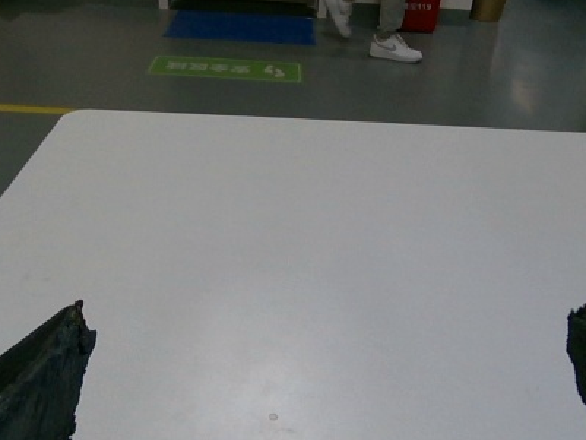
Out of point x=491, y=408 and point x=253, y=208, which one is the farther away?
The farther one is point x=253, y=208.
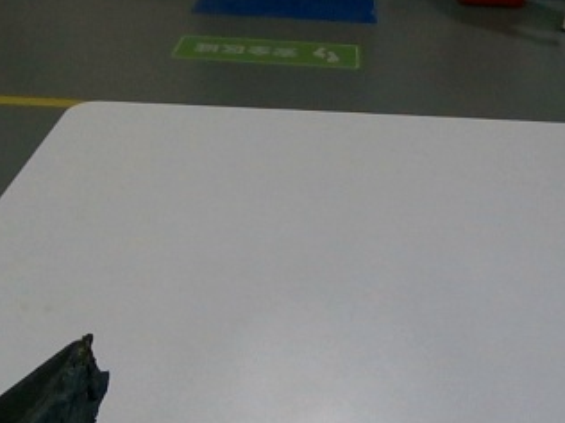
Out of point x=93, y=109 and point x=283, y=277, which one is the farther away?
The farther one is point x=93, y=109.
